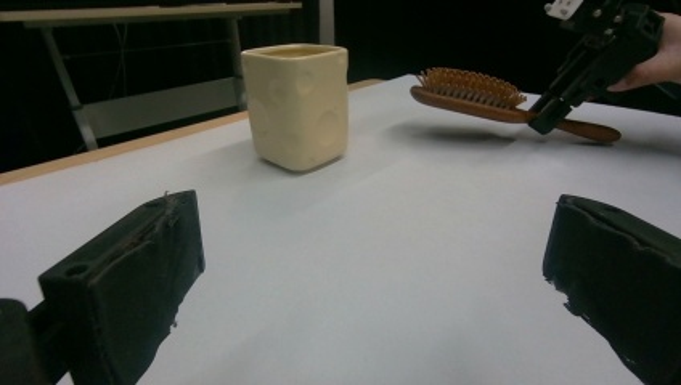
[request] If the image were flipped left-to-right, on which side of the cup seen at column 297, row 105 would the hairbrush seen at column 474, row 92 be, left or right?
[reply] Left
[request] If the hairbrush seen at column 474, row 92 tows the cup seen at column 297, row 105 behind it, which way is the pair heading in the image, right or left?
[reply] Right
